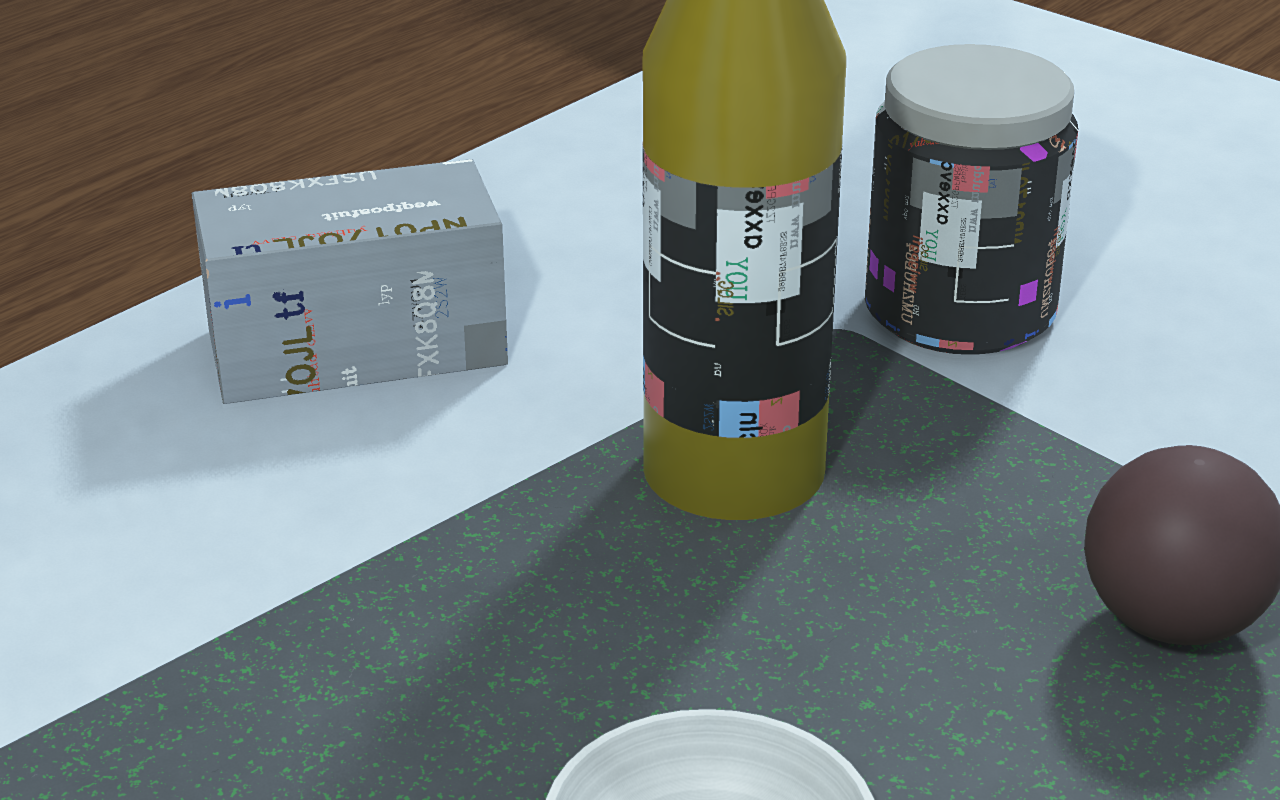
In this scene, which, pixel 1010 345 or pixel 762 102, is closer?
pixel 762 102

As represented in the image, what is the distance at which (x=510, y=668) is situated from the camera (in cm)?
80.7

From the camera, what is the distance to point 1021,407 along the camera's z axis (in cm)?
95.7

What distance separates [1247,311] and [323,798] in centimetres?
51.2

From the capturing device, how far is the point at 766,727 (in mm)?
737

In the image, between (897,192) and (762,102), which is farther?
(897,192)

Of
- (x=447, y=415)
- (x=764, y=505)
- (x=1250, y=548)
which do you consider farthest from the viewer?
(x=447, y=415)

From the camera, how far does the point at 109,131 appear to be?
8.780ft

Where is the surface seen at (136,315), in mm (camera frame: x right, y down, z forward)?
(-235, -40, 1025)

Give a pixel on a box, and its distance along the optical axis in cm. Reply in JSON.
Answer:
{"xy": [351, 279], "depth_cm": 94.3}

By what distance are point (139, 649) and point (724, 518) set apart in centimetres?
23.5

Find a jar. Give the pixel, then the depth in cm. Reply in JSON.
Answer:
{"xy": [970, 198], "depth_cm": 94.5}

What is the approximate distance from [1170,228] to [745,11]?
0.392m

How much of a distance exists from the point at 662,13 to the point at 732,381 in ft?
0.473

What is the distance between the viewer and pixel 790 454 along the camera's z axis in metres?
0.876

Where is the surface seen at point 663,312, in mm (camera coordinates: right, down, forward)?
(9, -34, 850)

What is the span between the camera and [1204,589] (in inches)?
30.50

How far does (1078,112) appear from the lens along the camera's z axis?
120.9 cm

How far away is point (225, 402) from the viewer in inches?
37.76
